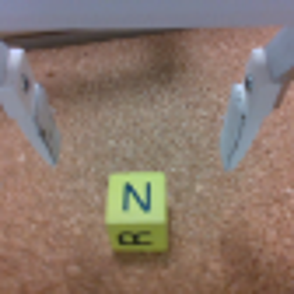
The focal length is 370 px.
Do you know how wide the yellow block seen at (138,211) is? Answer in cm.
3 centimeters

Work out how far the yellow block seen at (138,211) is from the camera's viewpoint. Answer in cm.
20 centimeters

